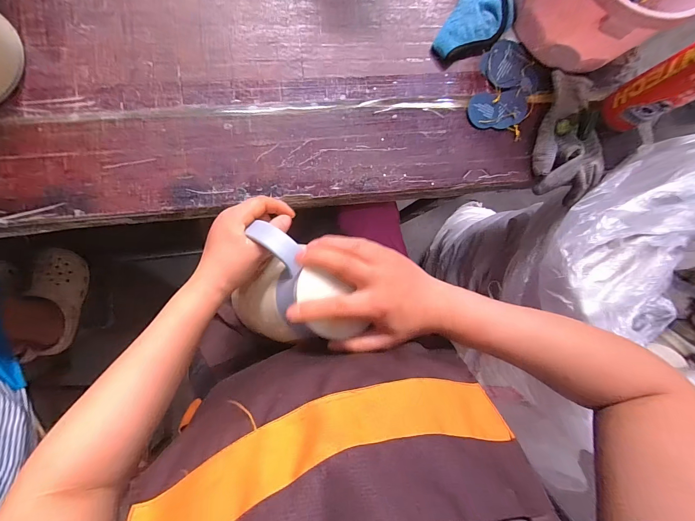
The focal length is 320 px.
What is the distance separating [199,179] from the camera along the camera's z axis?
1.367 feet

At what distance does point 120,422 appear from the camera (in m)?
0.261

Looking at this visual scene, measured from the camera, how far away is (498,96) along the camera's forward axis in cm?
48.0

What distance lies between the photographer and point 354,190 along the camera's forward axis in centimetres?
45.0

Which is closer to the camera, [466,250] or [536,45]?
[536,45]

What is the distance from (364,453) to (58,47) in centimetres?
57.3

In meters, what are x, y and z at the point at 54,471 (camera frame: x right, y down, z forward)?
(-0.214, 0.154, 0.233)

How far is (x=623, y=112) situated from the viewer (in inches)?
18.90

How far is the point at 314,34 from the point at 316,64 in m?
0.042

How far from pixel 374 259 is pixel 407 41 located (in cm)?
36.5

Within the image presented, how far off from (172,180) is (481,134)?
1.449ft

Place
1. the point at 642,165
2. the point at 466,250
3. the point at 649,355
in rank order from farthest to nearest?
the point at 466,250, the point at 642,165, the point at 649,355

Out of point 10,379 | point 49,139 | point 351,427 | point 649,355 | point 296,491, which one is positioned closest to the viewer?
point 296,491

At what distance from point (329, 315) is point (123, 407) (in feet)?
0.617

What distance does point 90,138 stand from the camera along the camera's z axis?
400mm

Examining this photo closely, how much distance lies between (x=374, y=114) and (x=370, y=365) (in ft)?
1.148

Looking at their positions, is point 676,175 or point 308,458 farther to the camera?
point 676,175

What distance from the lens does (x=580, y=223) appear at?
0.431m

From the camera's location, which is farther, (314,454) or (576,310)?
(576,310)

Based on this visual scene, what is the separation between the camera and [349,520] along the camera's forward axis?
15.5 centimetres

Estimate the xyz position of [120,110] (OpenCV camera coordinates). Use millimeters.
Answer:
(-289, -191, 406)

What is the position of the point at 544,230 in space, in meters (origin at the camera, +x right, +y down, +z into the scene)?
(0.338, -0.051, 0.549)

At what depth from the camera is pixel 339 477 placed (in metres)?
0.173
